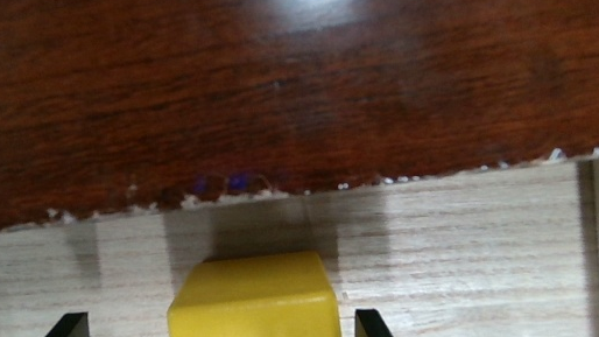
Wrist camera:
Seen from the wrist camera, the yellow block at x=253, y=321 is offset from the fingertips by 1.1 centimeters right.
